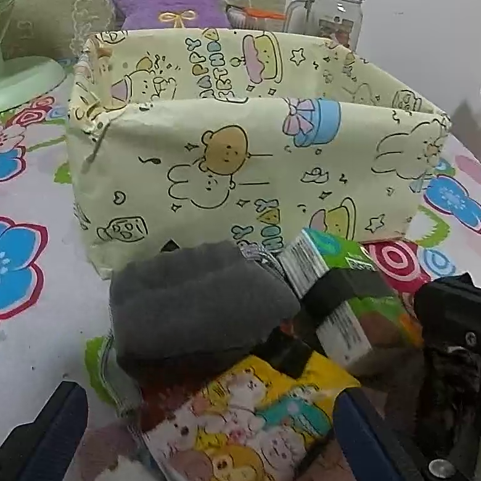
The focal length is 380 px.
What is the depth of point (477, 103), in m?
0.640
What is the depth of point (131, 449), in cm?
14.9
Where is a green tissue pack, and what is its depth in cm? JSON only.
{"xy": [352, 306], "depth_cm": 15.4}
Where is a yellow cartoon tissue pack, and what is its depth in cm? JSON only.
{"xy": [247, 441], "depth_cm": 12.5}
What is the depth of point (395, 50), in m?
0.541
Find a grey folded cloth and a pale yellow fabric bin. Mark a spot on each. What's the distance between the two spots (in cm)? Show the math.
Grey folded cloth: at (192, 306), depth ~ 16.0 cm
Pale yellow fabric bin: at (253, 164), depth ~ 15.8 cm
Difference in the image plane ~ 6.7 cm
Depth difference = 16.0 - 15.8 = 0.2 cm
Total distance = sqrt(difference in the image plane**2 + depth difference**2) = sqrt(6.7**2 + 0.2**2) = 6.7 cm
